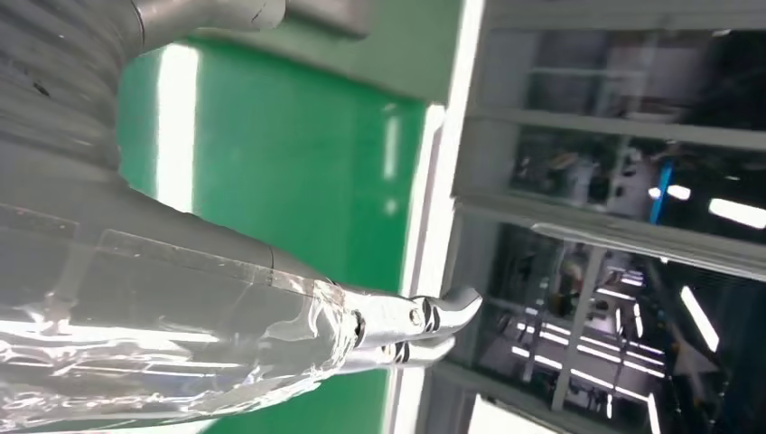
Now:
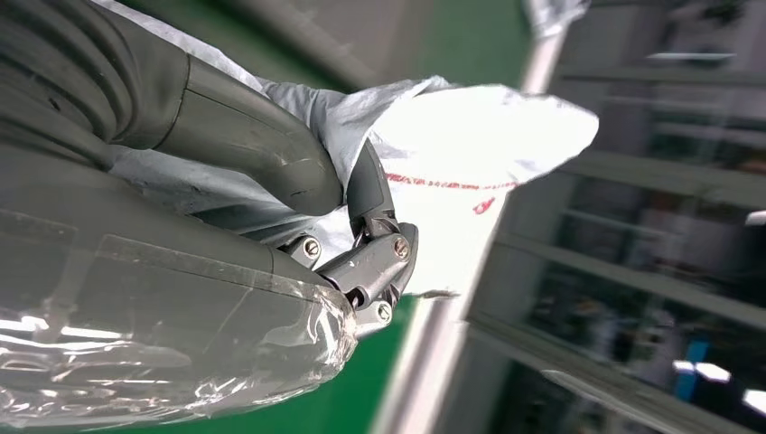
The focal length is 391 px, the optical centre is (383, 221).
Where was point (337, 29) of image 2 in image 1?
out of view
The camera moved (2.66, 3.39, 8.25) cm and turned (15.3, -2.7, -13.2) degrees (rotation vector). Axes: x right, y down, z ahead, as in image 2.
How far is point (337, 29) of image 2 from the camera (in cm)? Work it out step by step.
Match in image 1: out of view, so can't triangulate
Estimated depth: about 38.1 cm
